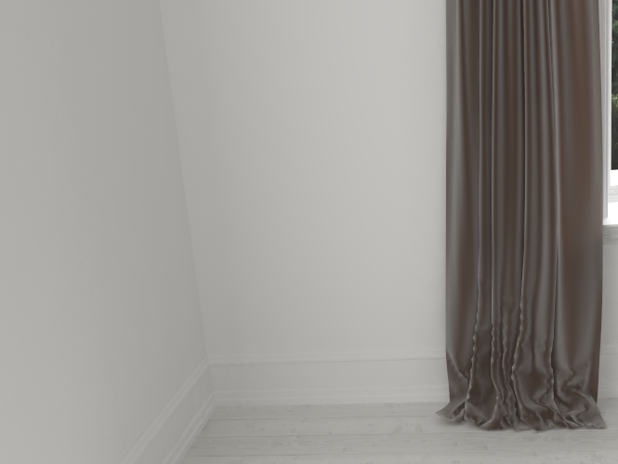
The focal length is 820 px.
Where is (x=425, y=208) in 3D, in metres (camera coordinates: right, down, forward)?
(0.42, -0.08, 2.97)

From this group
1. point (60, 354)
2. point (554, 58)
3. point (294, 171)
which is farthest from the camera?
point (294, 171)

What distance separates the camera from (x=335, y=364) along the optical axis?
3.16 metres

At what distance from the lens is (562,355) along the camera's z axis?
2.84m

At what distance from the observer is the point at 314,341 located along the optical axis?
10.4 ft

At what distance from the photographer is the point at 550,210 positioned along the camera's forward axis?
8.99 ft

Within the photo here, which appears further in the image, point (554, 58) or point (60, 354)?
point (554, 58)

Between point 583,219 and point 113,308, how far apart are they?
1.55 meters

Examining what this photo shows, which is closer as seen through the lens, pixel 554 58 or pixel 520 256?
pixel 554 58

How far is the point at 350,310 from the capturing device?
122 inches

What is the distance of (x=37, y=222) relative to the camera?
6.76 ft

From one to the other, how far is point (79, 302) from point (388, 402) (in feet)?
4.48

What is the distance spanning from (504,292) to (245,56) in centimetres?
124

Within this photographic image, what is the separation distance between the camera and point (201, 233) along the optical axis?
314 centimetres

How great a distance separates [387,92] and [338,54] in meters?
0.22

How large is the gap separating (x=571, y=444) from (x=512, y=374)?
328mm

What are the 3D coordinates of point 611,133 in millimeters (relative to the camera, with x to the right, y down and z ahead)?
(1164, -381, 3128)

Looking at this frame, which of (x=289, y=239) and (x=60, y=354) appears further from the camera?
(x=289, y=239)

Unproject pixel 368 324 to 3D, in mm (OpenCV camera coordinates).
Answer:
(226, 353, 3109)

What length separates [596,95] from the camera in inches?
105

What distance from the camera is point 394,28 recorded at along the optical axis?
9.36ft

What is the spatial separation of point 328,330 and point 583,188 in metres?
1.08

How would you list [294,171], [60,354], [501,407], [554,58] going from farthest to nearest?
[294,171] > [501,407] > [554,58] > [60,354]
